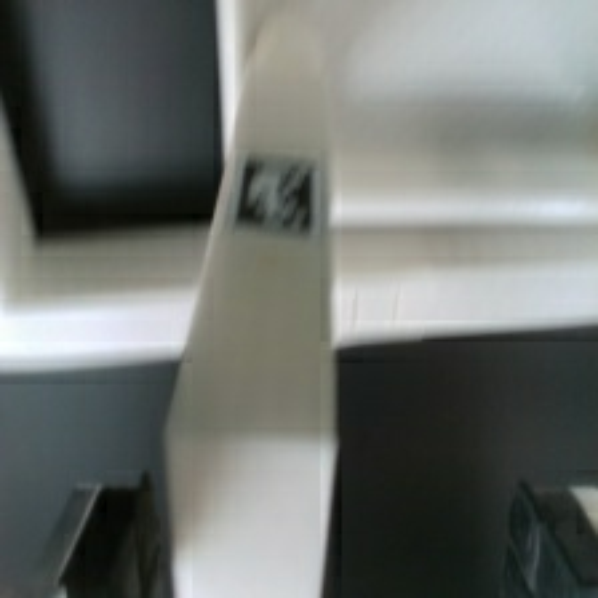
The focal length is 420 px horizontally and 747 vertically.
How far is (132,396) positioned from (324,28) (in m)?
0.175

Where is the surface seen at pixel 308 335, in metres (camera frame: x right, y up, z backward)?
(0.001, -0.005, -0.093)

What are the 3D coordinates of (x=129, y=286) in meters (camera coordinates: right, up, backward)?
(-0.083, 0.002, -0.202)

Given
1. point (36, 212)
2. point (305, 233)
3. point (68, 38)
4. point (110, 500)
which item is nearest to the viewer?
point (110, 500)

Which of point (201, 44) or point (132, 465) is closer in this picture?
point (201, 44)

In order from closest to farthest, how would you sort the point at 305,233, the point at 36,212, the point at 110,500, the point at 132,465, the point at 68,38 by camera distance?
the point at 110,500, the point at 305,233, the point at 68,38, the point at 36,212, the point at 132,465

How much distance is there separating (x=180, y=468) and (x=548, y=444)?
282mm

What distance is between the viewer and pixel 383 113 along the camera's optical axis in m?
0.200

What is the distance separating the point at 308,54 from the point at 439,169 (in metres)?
0.071

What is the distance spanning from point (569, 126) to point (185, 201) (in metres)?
0.191

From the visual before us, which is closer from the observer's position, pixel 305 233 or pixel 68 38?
pixel 305 233

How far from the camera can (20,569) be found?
0.327 metres

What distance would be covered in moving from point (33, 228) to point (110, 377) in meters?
0.066

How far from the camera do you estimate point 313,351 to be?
0.091m

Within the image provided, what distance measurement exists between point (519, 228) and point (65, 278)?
0.223 m

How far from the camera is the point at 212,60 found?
0.635 ft

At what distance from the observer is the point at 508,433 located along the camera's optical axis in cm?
28.2

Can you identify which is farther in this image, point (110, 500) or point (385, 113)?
point (385, 113)

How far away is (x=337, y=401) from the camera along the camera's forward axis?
0.270 m

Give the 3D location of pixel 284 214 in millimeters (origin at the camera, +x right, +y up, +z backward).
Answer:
(-5, 12, -115)

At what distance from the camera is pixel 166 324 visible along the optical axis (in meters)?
0.207

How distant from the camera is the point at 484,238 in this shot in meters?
0.206

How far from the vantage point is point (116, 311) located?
0.667ft
